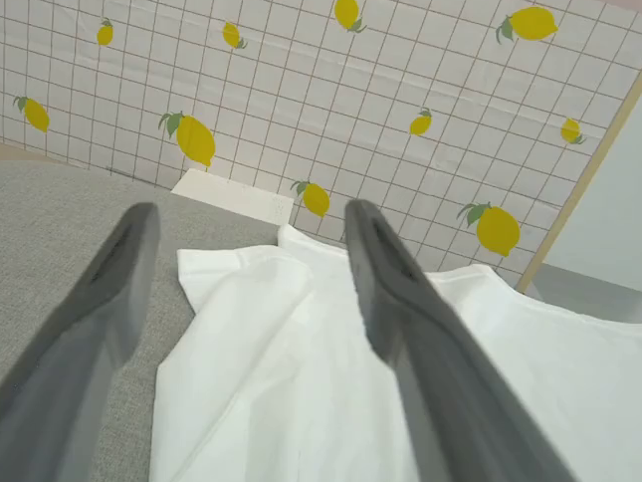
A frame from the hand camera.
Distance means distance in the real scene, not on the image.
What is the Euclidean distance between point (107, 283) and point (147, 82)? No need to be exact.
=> 90 cm.
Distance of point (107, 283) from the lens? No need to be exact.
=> 8 cm.
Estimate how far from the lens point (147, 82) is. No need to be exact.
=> 87 cm.
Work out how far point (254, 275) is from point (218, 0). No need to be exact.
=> 62 cm.
